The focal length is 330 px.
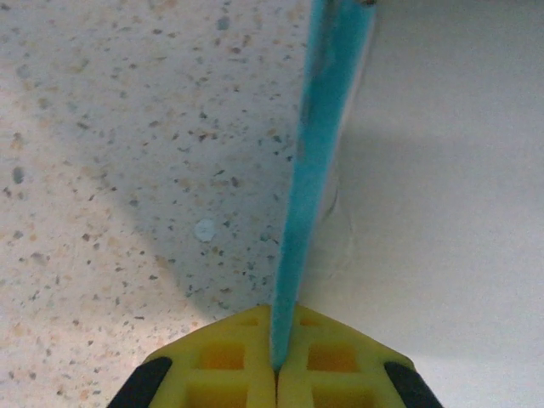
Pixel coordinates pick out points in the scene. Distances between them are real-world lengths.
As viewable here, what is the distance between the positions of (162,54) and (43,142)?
49 millimetres

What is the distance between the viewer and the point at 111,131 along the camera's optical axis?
11.1cm

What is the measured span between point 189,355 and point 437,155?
0.104 meters

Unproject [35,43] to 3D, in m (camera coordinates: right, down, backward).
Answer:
(-0.077, -0.052, -0.107)

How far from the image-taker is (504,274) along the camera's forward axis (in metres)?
0.124

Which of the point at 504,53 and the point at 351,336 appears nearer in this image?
the point at 351,336

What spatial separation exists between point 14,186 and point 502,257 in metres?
0.175

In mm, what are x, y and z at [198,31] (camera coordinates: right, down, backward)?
(-25, -59, -112)

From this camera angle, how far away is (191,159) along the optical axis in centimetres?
11.4

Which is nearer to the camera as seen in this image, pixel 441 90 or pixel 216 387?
pixel 216 387

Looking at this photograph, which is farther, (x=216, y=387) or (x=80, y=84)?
(x=80, y=84)

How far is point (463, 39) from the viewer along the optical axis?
0.116 metres

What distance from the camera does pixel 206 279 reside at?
11.7 cm

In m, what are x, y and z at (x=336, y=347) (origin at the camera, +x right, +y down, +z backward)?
(0.014, 0.030, -0.070)

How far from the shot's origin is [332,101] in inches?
4.46

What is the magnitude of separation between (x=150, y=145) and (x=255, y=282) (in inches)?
2.37

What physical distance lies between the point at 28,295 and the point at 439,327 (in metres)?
0.147

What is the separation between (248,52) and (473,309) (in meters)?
0.126

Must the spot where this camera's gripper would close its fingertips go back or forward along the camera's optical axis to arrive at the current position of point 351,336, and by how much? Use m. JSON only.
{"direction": "back", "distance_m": 0.021}

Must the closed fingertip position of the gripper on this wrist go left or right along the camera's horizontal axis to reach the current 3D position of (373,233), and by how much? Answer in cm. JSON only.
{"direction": "right", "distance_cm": 3.5}

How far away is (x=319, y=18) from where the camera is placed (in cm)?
11.5

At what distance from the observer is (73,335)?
11.3cm

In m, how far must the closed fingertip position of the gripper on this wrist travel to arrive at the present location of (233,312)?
0.030

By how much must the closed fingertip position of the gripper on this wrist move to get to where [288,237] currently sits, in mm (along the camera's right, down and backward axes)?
(5, -22, -25)

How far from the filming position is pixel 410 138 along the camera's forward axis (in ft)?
0.383
